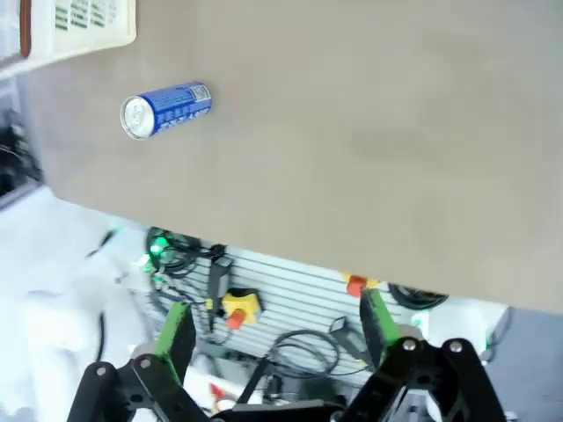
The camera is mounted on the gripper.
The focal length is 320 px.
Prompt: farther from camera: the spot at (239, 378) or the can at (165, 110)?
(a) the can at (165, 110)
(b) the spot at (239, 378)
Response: b

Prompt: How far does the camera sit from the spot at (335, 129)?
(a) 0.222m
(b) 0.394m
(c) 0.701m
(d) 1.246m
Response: b

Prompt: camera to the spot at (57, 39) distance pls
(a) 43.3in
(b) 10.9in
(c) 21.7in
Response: b

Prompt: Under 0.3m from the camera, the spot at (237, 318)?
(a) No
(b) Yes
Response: a

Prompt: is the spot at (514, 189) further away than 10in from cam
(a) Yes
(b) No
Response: a

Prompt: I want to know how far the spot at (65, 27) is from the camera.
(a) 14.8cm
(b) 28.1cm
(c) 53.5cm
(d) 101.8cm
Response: b

